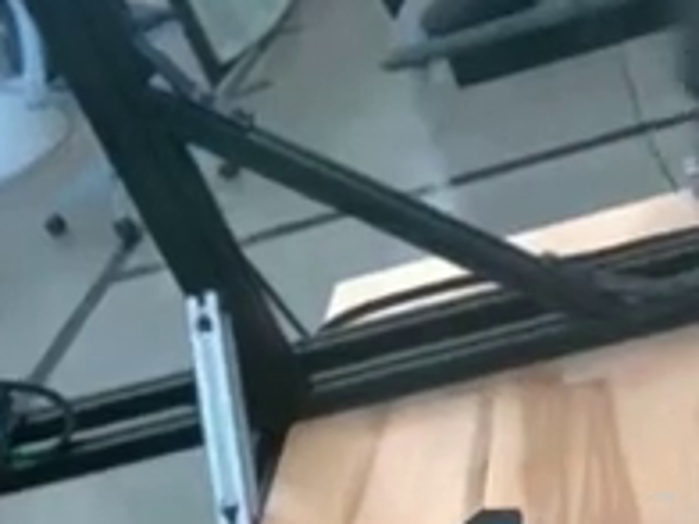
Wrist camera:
Input: How far back from the lens is the surface at (397, 401), in cm? A rough figure will do.
Output: 75 centimeters
Input: How far back from the lens is the surface at (151, 386), in cm? A rough figure will do.
Output: 86 centimeters
Input: How far back from the lens is the surface at (568, 276), in cm? A rough figure will do.
Output: 70 centimeters
Input: How far back from the lens is the surface at (62, 33), in cm? A rough figure will do.
Output: 67 centimeters
Input: How far back from the lens is the surface at (586, 322), in cm? A rough figure will do.
Output: 71 centimeters
Input: How far back from the lens is the surface at (390, 208), in cm? A rough figure will do.
Output: 70 centimeters
